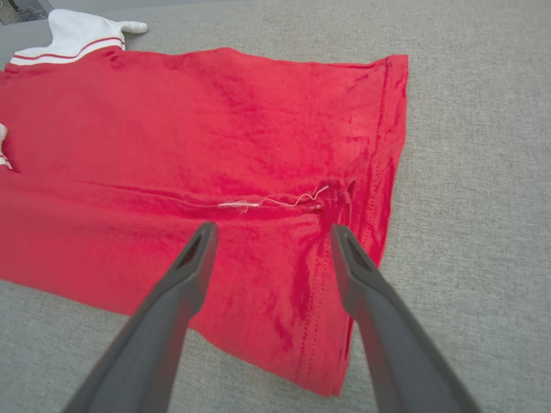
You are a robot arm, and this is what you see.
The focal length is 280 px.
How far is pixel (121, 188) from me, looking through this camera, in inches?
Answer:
8.1 inches.
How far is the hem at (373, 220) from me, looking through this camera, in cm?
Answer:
16.8 centimeters.
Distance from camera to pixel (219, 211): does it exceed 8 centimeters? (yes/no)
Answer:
Yes.
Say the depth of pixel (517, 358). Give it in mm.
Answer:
139 millimeters.
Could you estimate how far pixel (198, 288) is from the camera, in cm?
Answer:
8.2 centimeters.
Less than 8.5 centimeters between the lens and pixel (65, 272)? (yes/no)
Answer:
No.
